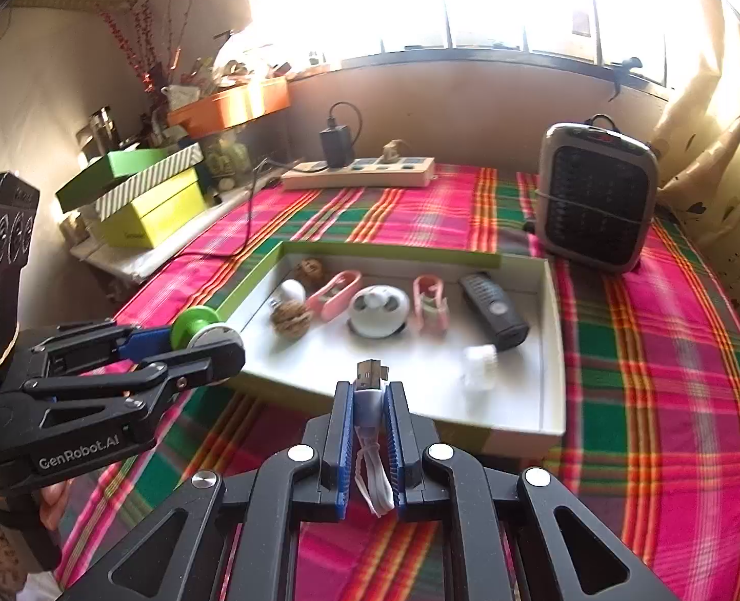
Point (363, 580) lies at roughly 11.0 centimeters from the camera.
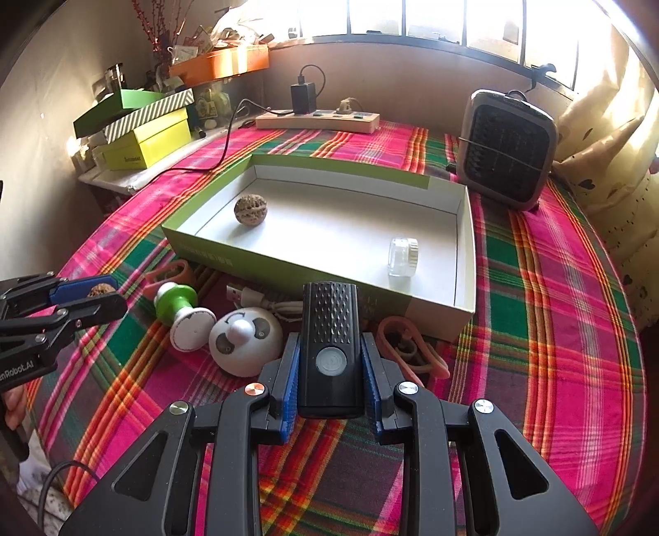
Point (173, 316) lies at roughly 14.0 centimeters from the camera.
